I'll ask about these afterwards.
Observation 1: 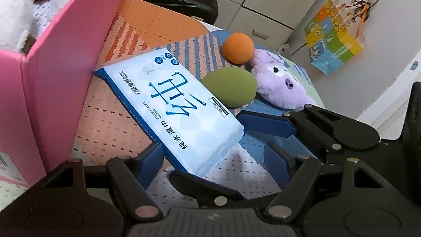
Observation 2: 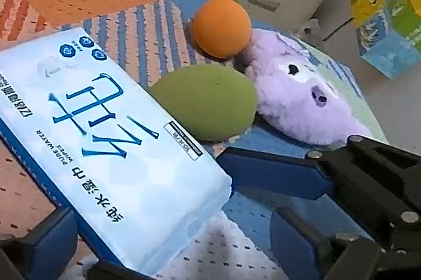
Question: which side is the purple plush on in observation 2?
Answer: right

